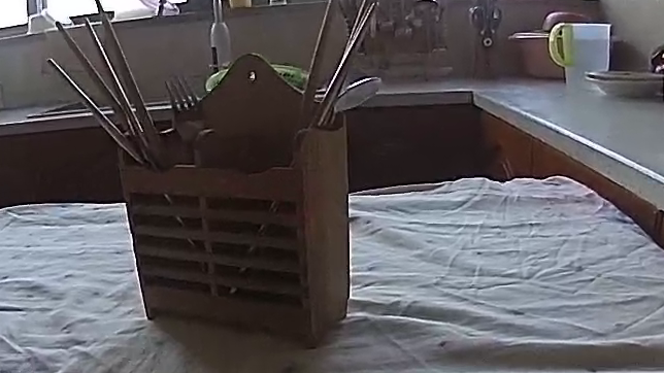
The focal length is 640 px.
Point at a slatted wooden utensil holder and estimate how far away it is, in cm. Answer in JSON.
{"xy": [229, 247], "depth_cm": 39.1}
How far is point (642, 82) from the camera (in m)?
1.101
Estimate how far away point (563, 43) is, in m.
1.309
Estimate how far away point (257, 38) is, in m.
1.852
